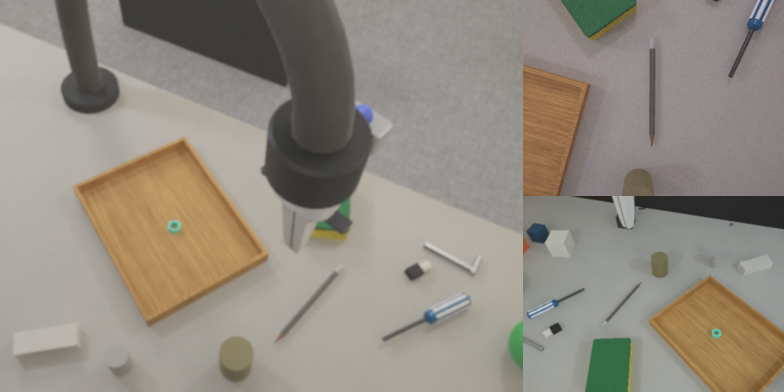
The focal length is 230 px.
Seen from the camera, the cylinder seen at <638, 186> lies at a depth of 10.4 inches.
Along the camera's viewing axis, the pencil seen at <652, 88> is 11.7 inches out.
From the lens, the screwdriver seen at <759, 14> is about 11.2 inches away.
